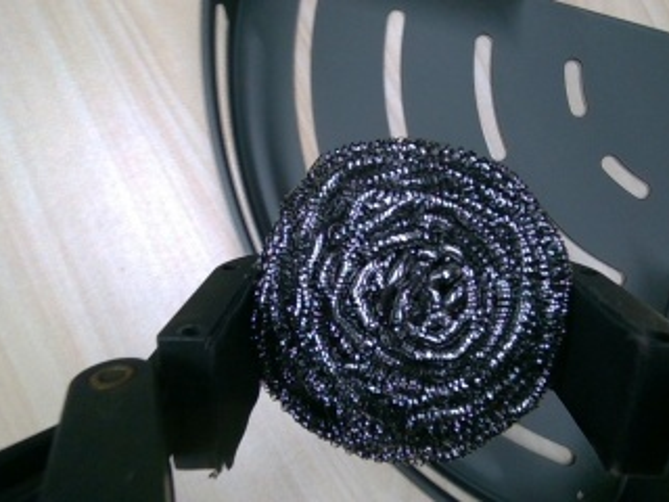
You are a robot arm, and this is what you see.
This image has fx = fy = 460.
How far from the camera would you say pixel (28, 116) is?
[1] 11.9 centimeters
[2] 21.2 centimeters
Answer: 2
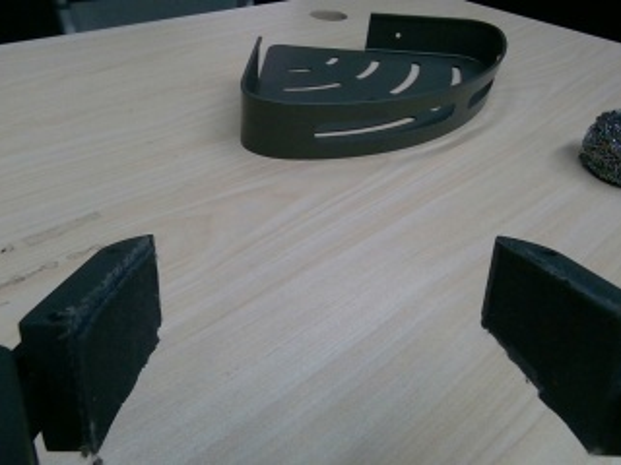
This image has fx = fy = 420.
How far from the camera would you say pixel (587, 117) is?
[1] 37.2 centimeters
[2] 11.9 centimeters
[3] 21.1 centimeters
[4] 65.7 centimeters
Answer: 1
